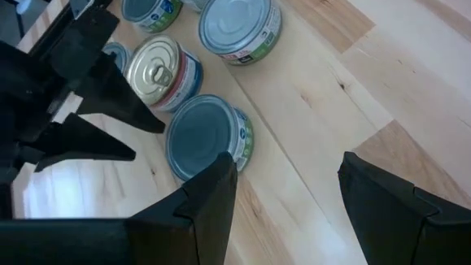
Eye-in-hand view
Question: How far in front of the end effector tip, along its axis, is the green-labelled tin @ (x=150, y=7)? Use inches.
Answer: roughly 10.7 inches

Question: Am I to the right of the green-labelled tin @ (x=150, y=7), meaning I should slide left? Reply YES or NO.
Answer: YES

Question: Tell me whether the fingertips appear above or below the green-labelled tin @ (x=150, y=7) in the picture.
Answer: below

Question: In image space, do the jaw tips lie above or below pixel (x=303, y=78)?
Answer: below

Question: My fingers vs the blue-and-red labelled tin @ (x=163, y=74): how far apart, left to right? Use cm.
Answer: left 11.6 centimeters

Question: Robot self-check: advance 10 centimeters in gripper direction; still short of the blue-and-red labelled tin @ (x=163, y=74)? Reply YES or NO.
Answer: YES

